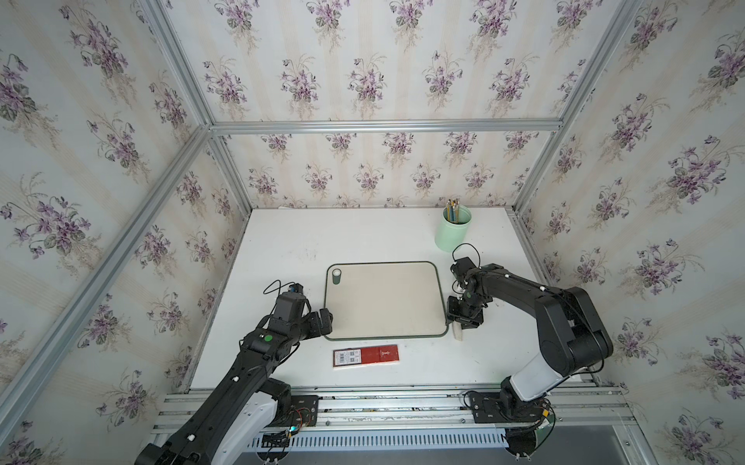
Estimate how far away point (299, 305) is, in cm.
65.2
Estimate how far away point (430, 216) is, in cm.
121.4
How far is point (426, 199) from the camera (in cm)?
124.7
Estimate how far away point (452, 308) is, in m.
0.825
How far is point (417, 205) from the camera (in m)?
1.267
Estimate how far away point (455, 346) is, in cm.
86.6
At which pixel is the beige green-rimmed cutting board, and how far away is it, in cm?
(380, 300), 94.5 cm
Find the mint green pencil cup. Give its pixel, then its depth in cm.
(453, 228), 98.8 cm
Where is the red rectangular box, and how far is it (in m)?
(375, 354), 0.826 m
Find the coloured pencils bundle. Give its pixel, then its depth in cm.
(452, 206), 99.5 cm
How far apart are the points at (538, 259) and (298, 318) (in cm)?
95.8
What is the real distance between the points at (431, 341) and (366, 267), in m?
0.335
